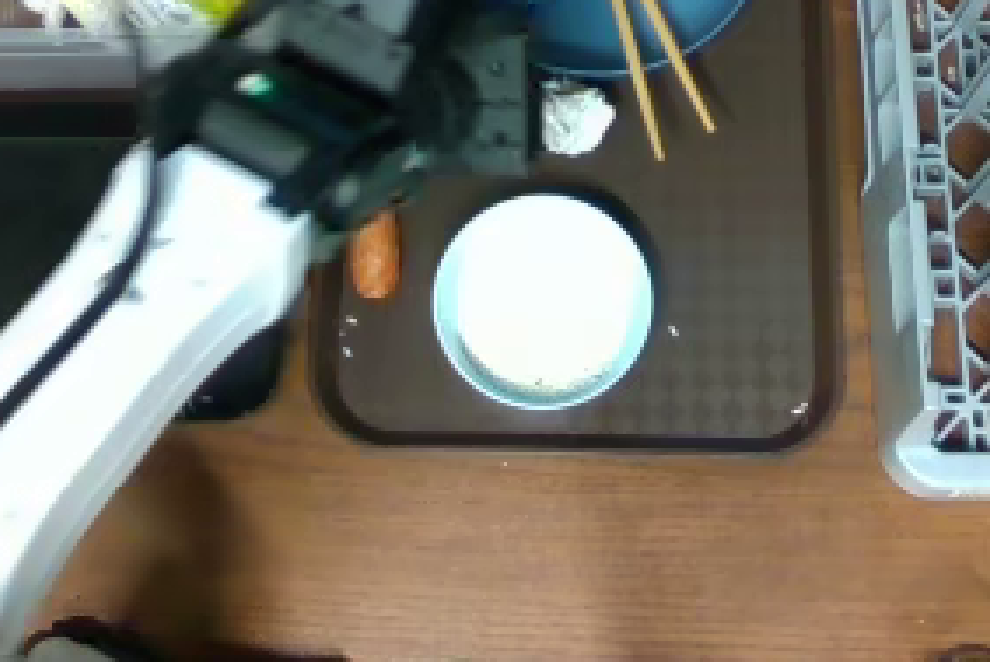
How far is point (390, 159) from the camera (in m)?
0.571
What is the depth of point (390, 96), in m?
0.590
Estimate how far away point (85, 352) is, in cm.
47.3
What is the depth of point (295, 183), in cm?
52.7
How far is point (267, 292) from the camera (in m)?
0.528
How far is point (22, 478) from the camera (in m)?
0.446
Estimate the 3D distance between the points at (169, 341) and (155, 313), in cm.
1.0
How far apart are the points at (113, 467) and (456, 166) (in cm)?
26.5
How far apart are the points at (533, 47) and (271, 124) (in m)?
0.188
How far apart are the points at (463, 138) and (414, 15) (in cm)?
11.5
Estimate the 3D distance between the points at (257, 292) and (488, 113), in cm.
20.8
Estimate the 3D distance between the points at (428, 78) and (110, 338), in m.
0.216
